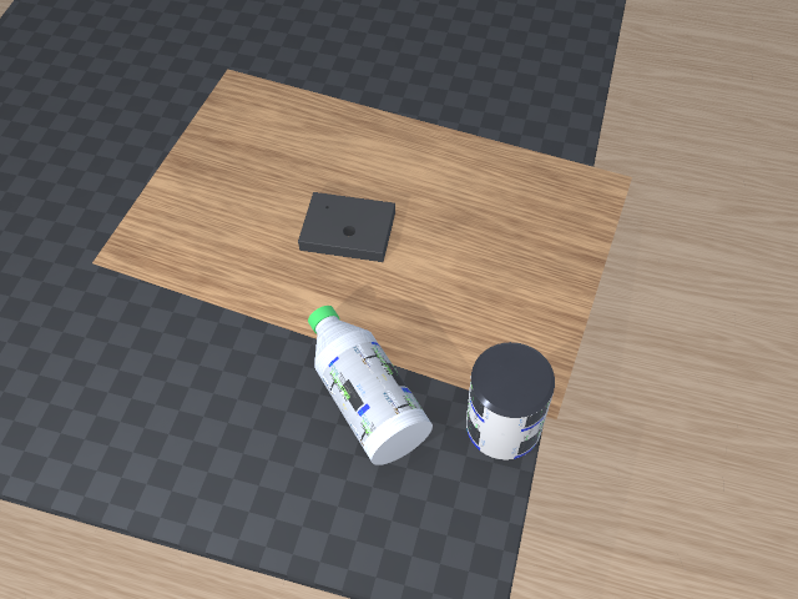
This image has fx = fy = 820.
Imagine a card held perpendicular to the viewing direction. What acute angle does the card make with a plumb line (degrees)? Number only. 58
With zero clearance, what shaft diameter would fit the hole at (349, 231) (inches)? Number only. 0.6
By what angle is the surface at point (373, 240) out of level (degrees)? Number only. 0
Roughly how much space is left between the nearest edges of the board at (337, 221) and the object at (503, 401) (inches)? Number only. 7.7
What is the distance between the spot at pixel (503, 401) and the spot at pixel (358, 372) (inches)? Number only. 5.8
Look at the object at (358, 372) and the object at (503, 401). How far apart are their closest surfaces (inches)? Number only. 1.4
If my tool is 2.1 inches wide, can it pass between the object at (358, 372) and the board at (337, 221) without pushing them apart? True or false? True
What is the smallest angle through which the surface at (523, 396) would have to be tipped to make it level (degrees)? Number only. 0
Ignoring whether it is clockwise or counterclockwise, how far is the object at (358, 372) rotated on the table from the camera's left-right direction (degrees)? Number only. 59
